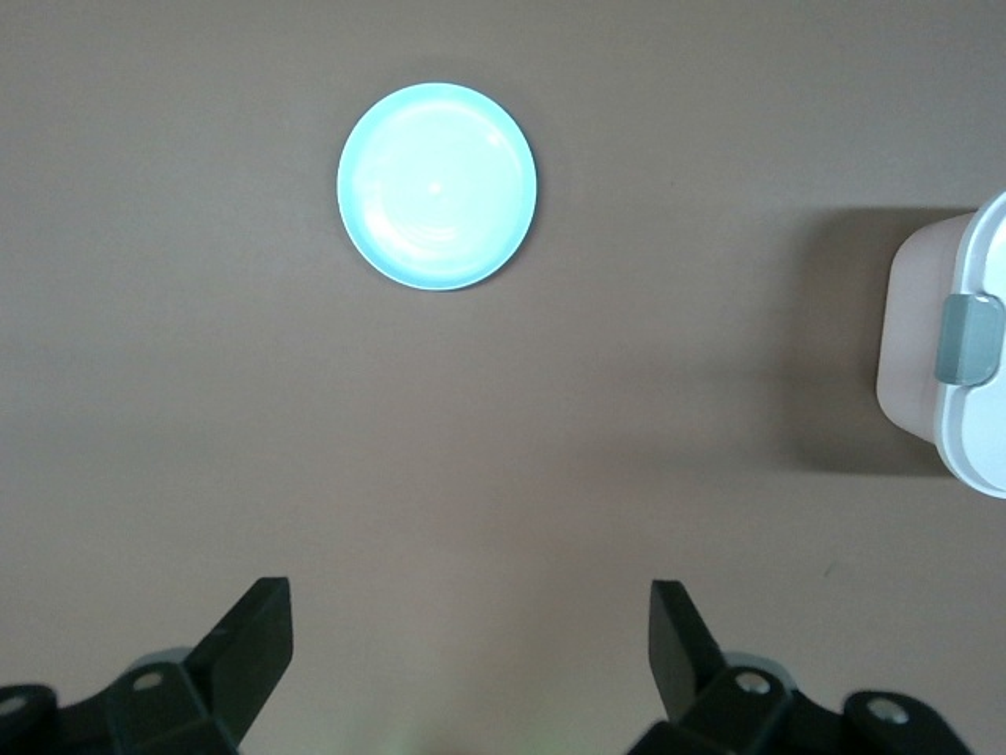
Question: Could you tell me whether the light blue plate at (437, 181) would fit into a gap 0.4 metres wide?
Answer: yep

